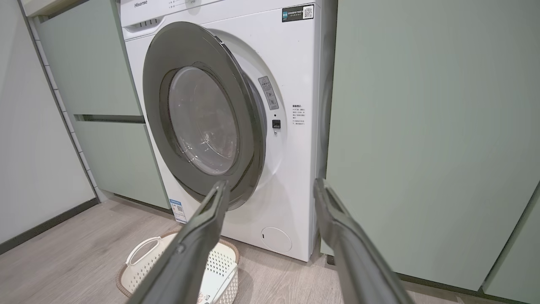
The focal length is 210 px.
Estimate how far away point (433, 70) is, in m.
0.368
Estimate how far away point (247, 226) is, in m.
0.721
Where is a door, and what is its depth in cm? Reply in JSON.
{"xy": [155, 105], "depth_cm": 64.3}
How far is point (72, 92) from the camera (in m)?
0.850
